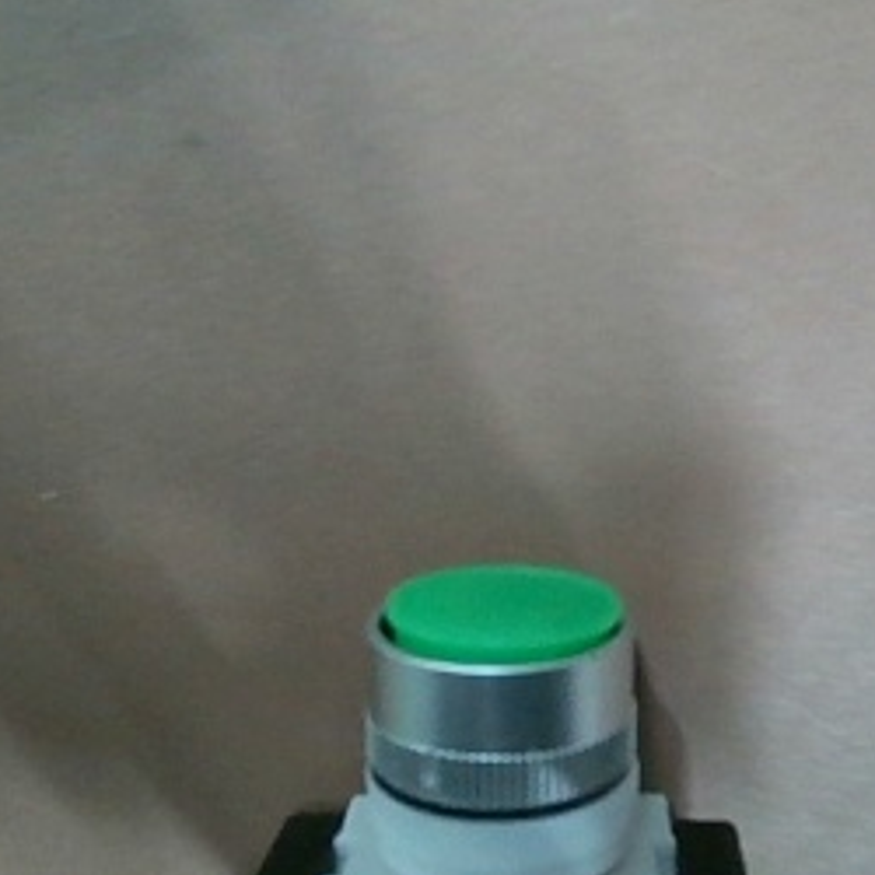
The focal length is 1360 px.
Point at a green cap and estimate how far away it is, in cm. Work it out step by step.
Position in the image: (488, 614)
Opposite edges: (383, 614), (624, 614)
Size in the image = 624 - 383 = 241 px
Physical size ≈ 2.4 cm
Depth = focal length · physical size / size in the image = 1360 · 2.4 / 241 = 13.5 cm
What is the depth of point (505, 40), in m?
0.14
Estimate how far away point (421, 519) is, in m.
0.15
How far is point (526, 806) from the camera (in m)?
0.13
